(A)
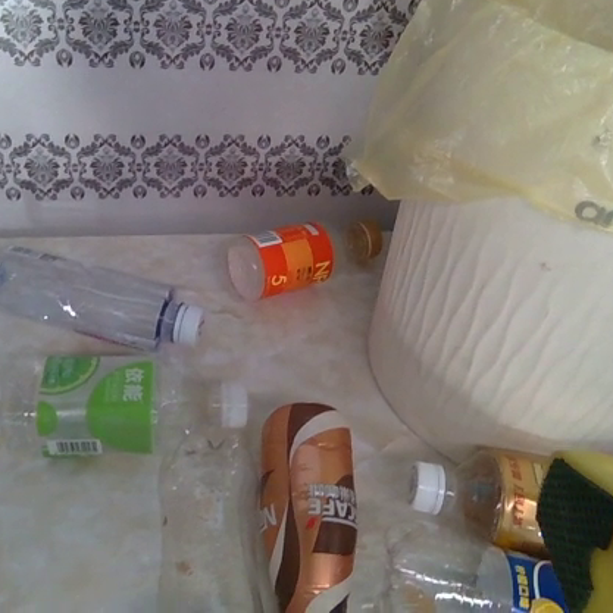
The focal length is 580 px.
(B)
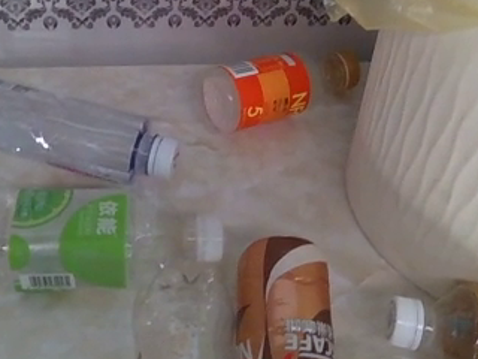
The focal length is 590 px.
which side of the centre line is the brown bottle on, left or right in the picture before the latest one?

Right.

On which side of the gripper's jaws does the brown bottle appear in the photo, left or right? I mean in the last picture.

Right.

